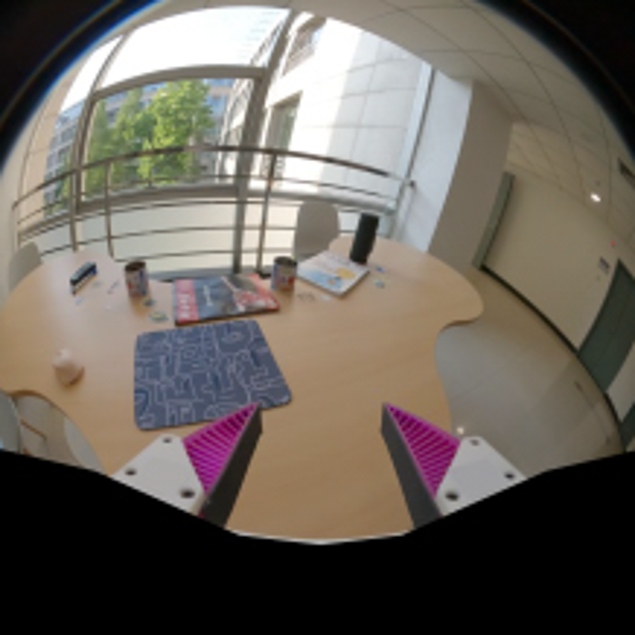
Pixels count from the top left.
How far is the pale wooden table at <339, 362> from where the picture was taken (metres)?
0.559
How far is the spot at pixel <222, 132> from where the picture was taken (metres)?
1.399
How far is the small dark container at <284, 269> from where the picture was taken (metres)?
0.707
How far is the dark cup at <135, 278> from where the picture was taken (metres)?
0.546
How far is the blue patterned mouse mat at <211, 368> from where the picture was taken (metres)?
0.466
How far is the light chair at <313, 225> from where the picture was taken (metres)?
1.664
